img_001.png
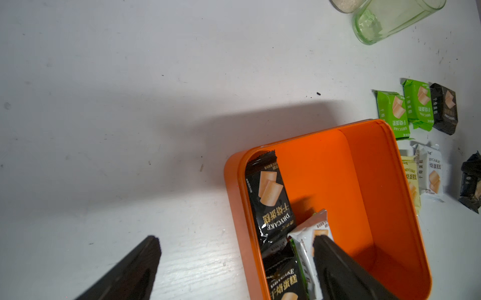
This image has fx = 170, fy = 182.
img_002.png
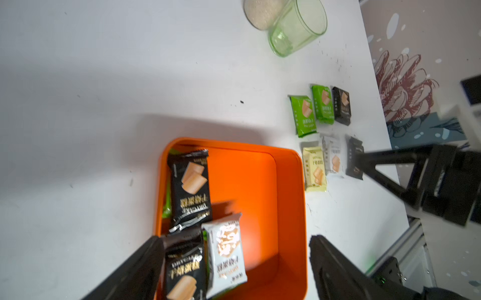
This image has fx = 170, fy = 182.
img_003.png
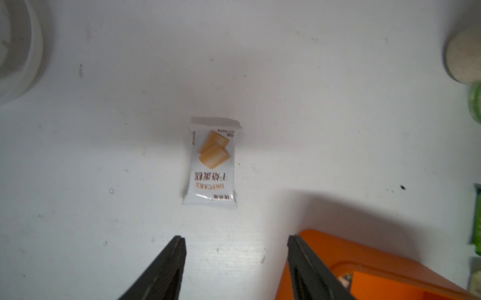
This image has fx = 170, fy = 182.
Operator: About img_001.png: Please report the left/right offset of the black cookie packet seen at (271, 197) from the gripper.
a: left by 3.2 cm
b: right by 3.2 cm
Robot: b
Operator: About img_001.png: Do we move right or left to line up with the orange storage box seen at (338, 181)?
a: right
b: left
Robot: a
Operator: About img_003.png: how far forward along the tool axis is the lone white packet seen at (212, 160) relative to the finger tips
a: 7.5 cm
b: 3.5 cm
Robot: a
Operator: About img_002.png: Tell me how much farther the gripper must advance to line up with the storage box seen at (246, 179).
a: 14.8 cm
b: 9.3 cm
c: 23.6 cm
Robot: a
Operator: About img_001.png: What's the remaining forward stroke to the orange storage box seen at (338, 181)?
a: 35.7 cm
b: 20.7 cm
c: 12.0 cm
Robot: c
